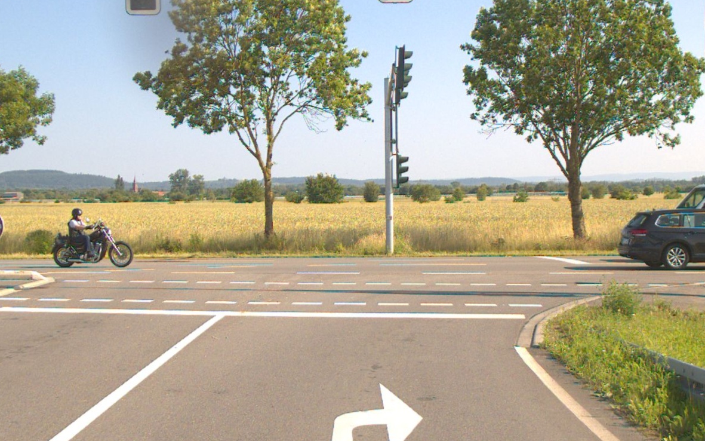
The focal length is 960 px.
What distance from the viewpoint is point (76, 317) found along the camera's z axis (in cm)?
1319

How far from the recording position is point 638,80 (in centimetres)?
4462

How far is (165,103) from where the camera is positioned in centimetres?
4239

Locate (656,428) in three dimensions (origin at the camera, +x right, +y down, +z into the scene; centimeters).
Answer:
(216, 141, 686)

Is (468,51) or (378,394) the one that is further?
(468,51)

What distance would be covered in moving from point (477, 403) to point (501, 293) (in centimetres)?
926

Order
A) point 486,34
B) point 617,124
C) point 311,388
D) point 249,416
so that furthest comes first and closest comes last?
1. point 617,124
2. point 486,34
3. point 311,388
4. point 249,416

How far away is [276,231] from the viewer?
5038cm

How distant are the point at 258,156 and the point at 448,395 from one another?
35899mm

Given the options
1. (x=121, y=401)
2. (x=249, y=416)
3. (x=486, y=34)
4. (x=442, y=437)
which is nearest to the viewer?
(x=442, y=437)

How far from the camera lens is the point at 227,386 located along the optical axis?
8285 millimetres

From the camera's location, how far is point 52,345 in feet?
34.8

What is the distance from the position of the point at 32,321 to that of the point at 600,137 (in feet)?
115

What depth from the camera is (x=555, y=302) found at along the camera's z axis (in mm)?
15655

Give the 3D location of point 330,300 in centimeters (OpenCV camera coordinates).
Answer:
(-37, 125, 1592)

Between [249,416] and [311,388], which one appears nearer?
[249,416]

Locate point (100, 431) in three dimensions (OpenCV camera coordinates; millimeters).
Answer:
(-1735, 1378, 6623)

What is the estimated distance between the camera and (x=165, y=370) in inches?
359

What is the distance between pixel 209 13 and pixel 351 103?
7808 millimetres

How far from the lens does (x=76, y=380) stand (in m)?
8.53

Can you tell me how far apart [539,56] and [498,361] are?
103ft

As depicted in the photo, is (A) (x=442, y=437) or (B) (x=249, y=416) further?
(B) (x=249, y=416)

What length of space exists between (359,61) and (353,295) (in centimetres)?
2830
